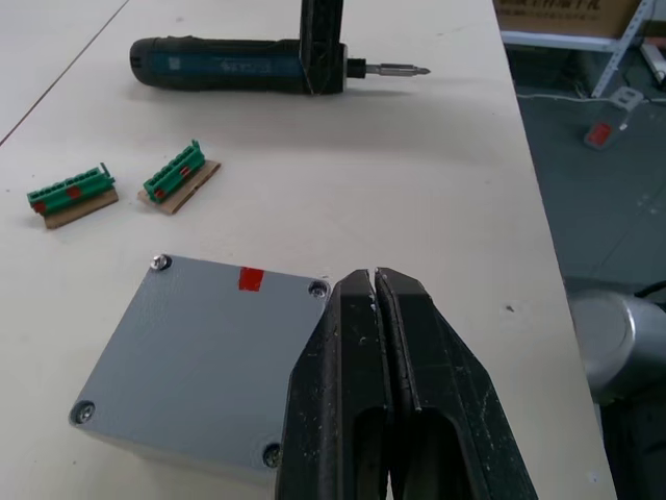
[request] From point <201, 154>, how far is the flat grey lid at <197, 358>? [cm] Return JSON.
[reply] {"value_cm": 16.9}
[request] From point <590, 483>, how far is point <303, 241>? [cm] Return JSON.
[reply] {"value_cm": 18.2}
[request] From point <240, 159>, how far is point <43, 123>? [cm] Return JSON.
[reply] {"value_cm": 16.5}
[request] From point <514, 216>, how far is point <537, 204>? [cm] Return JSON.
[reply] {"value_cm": 2.1}
